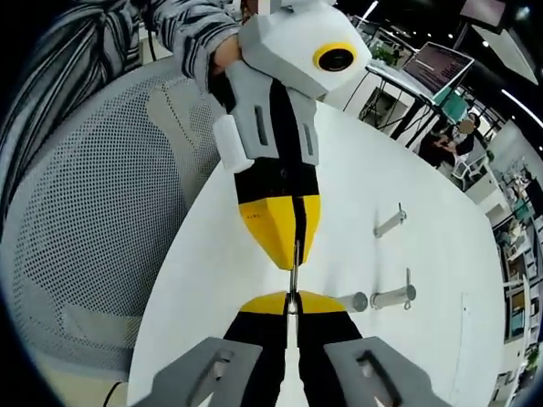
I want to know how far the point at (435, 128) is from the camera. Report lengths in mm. approx. 1517 mm
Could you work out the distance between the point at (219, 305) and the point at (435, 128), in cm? approx. 258.0 cm
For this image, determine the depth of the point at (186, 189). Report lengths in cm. approx. 26.1 cm
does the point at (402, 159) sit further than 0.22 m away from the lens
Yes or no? yes
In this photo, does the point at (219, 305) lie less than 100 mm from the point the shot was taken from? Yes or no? no
